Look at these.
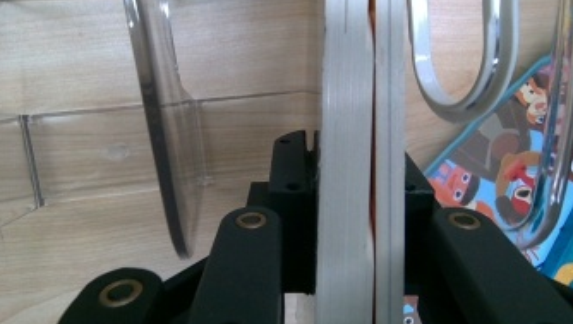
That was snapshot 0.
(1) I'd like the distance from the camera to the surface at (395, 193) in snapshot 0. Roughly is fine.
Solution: around 7 centimetres
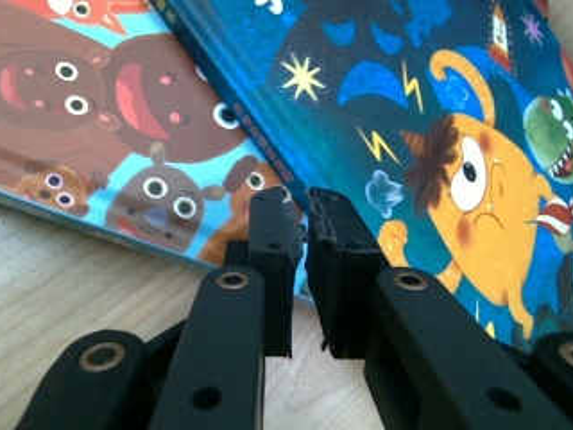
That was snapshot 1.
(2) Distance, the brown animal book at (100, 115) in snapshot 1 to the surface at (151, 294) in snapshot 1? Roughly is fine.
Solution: around 5 centimetres
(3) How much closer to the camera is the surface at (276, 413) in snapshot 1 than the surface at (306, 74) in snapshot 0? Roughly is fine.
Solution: 8 centimetres
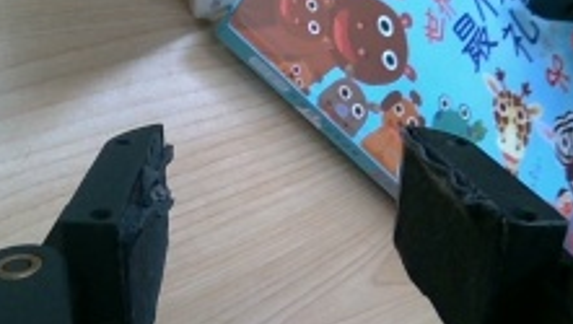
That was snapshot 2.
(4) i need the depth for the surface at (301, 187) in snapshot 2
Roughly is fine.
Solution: around 24 centimetres
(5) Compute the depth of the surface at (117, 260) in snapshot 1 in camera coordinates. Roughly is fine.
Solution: around 11 centimetres
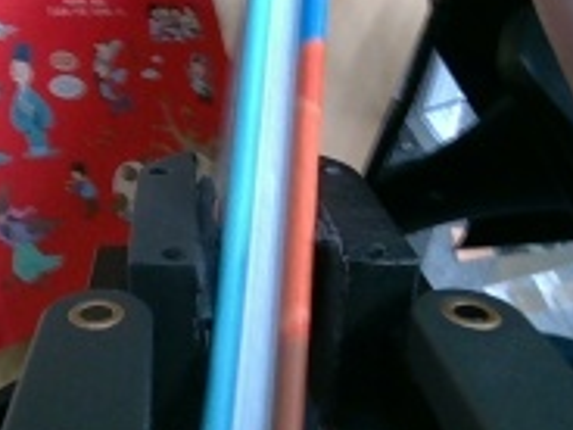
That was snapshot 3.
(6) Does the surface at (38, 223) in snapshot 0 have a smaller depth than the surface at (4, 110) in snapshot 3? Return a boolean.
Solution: true
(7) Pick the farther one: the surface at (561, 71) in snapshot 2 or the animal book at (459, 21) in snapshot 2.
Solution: the surface at (561, 71) in snapshot 2
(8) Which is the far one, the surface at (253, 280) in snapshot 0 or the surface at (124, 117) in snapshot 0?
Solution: the surface at (124, 117) in snapshot 0
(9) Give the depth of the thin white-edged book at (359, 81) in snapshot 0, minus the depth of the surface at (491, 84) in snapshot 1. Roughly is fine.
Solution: -12 centimetres
